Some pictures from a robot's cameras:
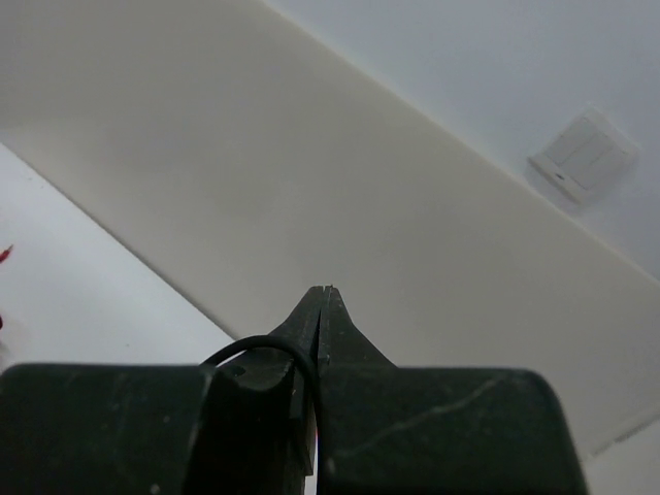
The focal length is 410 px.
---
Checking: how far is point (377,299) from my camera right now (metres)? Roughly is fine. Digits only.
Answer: 0.61
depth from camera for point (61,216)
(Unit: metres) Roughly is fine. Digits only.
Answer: 0.71
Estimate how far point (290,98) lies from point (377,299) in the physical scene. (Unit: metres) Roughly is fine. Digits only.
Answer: 0.31
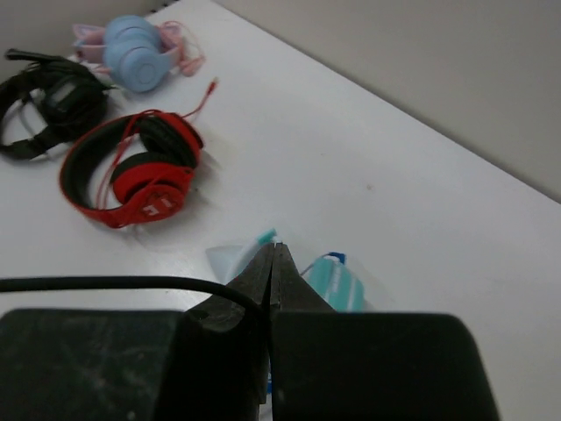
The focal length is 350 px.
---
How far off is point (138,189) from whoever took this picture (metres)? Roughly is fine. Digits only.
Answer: 0.38
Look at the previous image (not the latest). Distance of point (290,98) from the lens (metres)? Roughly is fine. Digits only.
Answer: 0.54
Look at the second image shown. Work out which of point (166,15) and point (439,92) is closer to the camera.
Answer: point (439,92)
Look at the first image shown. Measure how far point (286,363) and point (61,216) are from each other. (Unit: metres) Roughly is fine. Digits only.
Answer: 0.80
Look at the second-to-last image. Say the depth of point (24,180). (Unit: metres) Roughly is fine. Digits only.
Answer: 0.72
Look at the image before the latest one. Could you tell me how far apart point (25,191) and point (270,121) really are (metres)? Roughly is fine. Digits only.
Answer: 0.48
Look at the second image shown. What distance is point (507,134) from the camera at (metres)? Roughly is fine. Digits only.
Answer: 0.42
